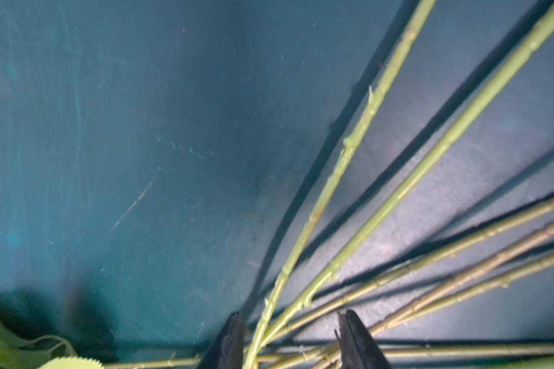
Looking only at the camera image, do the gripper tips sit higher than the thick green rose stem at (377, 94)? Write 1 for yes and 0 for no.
0
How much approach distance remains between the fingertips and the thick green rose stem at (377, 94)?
roughly 55 millimetres
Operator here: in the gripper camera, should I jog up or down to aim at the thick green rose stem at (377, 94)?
up
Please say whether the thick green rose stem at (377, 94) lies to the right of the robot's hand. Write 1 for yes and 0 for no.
1
